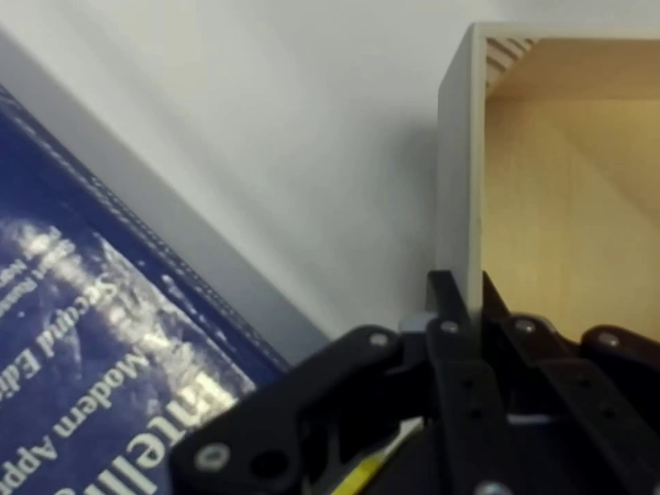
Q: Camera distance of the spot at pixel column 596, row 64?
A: 16.6 cm.
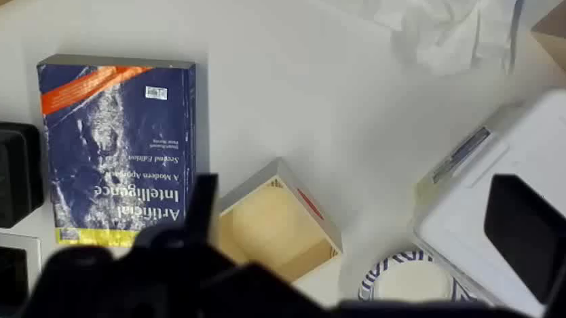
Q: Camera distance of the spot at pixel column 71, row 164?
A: 60.4 cm.
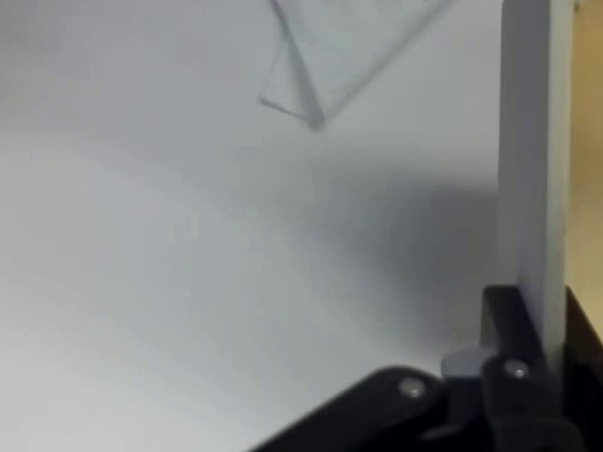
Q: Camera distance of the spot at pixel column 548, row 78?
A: 13.9 cm.
